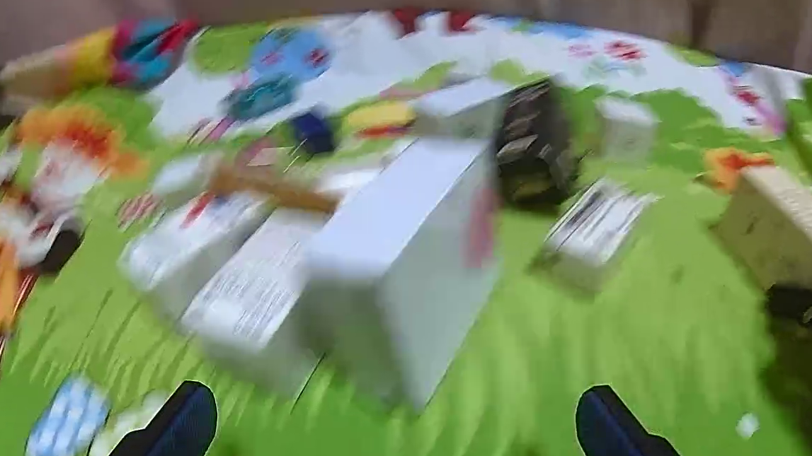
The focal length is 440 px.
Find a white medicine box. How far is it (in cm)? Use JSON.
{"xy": [403, 263], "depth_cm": 12.5}
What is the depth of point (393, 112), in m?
0.38
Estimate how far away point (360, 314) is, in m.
0.13
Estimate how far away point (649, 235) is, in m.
0.23
